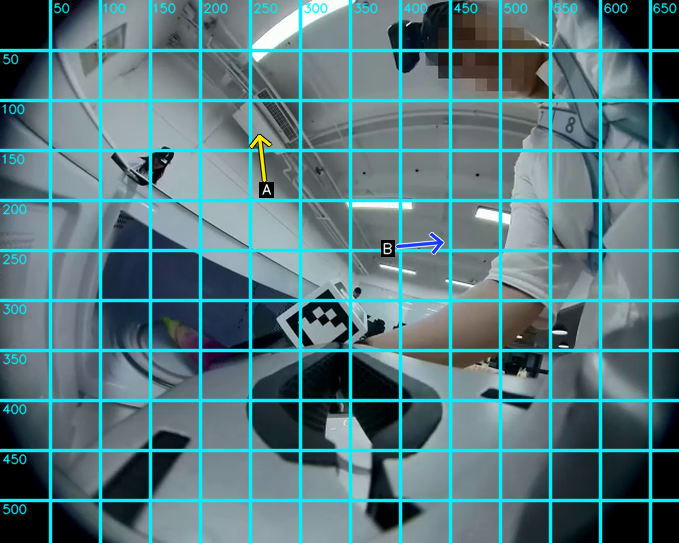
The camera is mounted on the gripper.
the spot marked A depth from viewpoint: 1.87 metres
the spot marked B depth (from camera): 3.98 metres
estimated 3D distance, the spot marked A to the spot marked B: 4.74 metres
